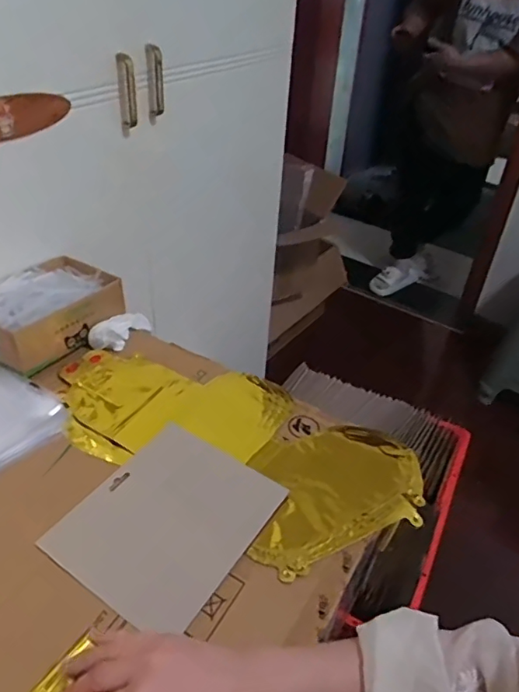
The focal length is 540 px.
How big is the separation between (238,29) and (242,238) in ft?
1.94

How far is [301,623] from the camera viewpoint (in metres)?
0.48

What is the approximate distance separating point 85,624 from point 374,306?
1.98m

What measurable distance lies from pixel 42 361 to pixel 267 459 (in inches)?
12.91

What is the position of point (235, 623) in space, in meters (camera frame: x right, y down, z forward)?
(-0.021, 0.243, 0.471)

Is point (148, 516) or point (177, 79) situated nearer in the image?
point (148, 516)

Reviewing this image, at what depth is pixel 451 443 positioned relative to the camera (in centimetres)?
106.9

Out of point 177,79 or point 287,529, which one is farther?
point 177,79

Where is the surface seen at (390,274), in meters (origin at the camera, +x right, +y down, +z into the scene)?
(0.684, -0.376, 2.815)

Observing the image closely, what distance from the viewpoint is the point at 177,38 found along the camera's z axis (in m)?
1.08

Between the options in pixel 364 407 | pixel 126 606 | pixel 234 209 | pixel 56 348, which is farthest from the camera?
pixel 234 209

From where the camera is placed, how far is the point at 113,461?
606 mm

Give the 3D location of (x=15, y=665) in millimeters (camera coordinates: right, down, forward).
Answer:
(-195, 255, 430)

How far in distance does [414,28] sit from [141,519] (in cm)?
248.8

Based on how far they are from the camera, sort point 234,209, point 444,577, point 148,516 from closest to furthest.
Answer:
point 148,516
point 234,209
point 444,577

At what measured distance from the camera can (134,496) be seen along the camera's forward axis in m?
0.56

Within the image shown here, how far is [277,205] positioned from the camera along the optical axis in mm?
1459

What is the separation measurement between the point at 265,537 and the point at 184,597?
0.10 meters

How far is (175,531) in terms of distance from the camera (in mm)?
528

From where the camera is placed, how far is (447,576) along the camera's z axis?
5.611 ft

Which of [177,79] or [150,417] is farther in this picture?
[177,79]

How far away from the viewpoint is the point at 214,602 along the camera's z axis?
48.5cm

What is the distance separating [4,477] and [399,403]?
0.75 m
